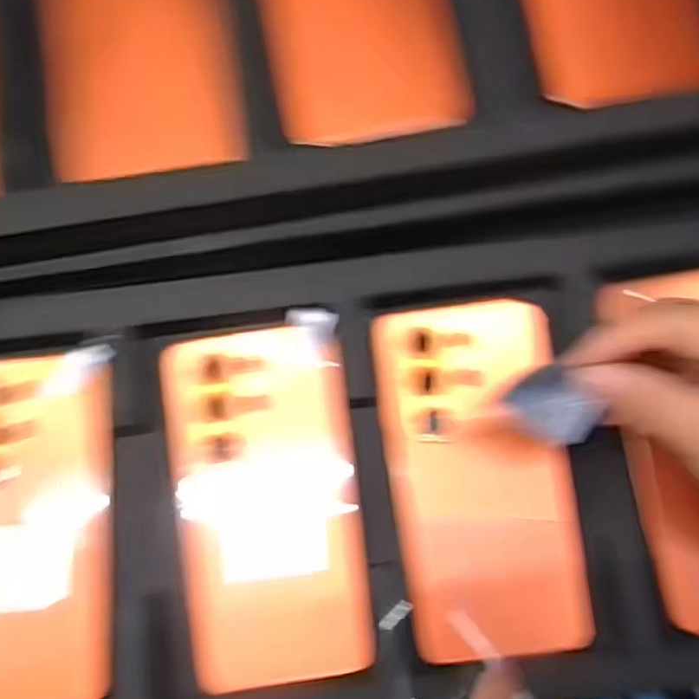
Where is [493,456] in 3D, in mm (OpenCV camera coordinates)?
(69, 52, 316)

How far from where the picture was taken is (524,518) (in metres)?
0.308

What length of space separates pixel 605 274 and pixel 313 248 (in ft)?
0.520

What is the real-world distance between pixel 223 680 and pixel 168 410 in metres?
0.131

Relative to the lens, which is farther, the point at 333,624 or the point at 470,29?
the point at 470,29

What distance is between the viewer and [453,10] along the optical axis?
345 millimetres

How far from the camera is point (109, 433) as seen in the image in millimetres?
340

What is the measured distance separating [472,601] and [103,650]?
0.579ft

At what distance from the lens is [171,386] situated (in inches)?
13.26

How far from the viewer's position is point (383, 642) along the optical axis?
295mm

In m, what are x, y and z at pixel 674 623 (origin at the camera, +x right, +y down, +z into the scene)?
(0.153, 0.129, 0.298)

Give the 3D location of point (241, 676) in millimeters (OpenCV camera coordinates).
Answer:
(-50, 152, 298)

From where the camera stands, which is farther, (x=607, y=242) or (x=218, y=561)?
(x=607, y=242)

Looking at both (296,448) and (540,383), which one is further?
(296,448)

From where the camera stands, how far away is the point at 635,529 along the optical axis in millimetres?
309

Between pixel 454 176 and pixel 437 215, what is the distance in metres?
0.022

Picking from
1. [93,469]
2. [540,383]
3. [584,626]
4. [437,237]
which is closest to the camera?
[540,383]

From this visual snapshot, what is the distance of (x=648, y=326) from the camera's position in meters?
0.249

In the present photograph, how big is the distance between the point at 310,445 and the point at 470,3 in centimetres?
23.1

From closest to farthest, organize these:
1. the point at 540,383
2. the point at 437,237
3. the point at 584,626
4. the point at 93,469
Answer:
the point at 540,383 → the point at 584,626 → the point at 93,469 → the point at 437,237

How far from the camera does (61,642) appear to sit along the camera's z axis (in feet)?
1.011

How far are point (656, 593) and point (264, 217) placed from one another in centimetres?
27.1

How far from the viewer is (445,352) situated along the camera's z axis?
0.333 metres
